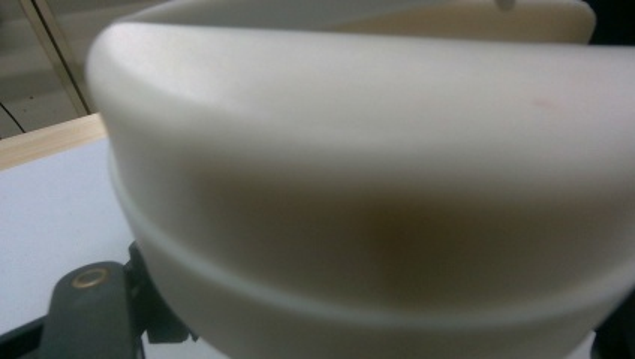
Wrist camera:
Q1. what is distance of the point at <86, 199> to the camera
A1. 18.4 centimeters

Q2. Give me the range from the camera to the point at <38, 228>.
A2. 16.7 centimeters

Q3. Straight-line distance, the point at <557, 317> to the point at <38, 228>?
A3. 21.7 centimeters

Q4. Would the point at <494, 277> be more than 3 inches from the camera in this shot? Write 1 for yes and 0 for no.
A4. 0

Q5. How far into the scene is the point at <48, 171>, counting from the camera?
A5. 20.5 centimeters

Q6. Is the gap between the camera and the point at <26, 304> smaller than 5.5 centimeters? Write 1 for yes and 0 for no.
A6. 0

